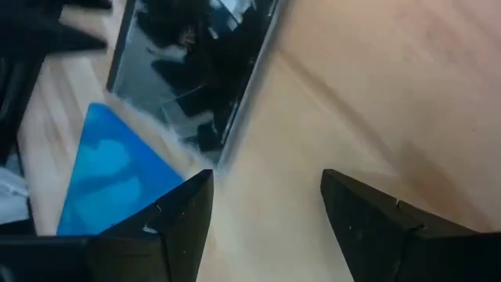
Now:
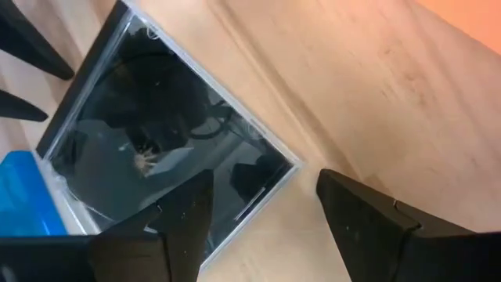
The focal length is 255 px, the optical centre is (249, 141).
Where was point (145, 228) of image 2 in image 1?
on the gripper
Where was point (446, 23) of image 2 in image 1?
out of view
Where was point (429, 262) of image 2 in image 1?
on the gripper
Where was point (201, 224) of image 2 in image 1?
on the gripper
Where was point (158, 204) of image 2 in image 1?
on the gripper
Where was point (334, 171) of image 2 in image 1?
on the gripper
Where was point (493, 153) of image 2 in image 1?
out of view
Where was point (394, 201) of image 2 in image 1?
on the gripper
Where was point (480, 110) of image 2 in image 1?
out of view
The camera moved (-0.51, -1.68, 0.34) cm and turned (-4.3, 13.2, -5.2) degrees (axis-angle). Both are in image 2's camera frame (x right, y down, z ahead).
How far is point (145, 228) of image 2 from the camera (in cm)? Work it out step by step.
Same point in image 1: it moves with the camera, so can't triangulate
Depth by eye ≈ 5.9 cm
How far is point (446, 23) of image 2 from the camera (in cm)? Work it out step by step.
Same point in image 1: out of view, so can't triangulate
Depth by eye ≈ 8.7 cm
